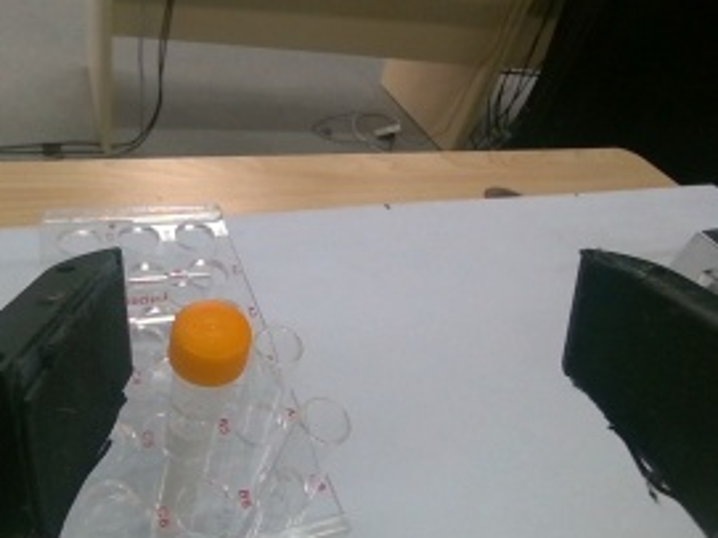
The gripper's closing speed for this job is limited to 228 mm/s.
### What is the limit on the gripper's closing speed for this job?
The gripper's closing speed is limited to 228 mm/s.

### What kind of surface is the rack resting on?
A white sheet on a wooden table

### how wide the orange-capped tube near [207, 345] is? Report lengths in cm. A rough figure will do. Number only.
2

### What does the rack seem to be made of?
Clear plastic

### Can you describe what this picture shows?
A capped tube stands in a clear rack with red markings on a white-covered table, between two black gripper fingers.

### Find the distance between the orange-capped tube near [207, 345] and the camera. Report lengths in cm. A rough figure will do. Number only.
14

